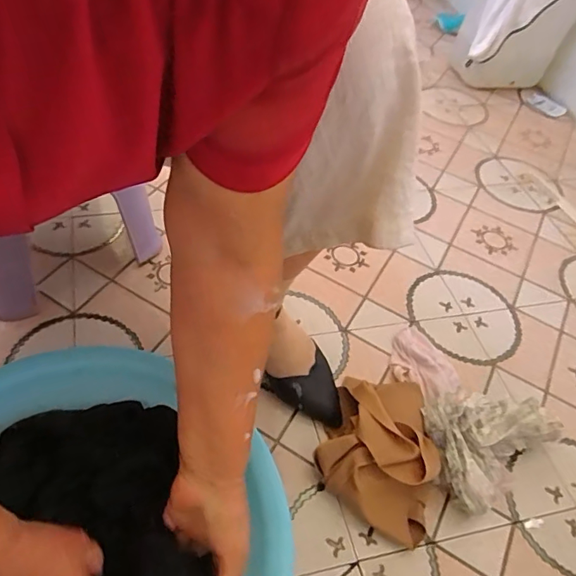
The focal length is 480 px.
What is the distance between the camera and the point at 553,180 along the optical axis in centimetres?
107.4

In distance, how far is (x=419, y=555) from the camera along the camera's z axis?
556 mm

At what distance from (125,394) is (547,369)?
2.003ft

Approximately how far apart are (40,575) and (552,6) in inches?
56.59

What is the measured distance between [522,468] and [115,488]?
0.504m

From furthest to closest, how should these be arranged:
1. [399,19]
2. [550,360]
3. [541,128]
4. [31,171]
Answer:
1. [541,128]
2. [550,360]
3. [399,19]
4. [31,171]

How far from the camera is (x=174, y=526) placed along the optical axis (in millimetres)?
454

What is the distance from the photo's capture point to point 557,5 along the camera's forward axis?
1.203m

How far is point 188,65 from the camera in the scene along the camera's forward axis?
0.218 m

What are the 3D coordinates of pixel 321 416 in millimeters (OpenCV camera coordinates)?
(41, 169, 634)

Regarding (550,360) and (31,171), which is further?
(550,360)

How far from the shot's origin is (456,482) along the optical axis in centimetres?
57.5

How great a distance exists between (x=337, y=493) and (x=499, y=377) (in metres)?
0.315

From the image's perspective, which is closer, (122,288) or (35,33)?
(35,33)

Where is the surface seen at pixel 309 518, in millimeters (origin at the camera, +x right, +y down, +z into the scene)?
(23, 270, 562)

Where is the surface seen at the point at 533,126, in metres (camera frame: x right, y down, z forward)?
(0.556, -0.368, 1.183)

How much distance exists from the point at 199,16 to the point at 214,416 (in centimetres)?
29.3

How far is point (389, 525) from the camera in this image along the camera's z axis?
1.825 ft

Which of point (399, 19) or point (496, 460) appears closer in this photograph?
point (399, 19)

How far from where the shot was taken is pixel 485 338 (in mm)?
778

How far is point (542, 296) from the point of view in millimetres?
855

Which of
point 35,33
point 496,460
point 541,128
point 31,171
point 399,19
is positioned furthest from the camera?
point 541,128

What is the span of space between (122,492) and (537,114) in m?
1.235
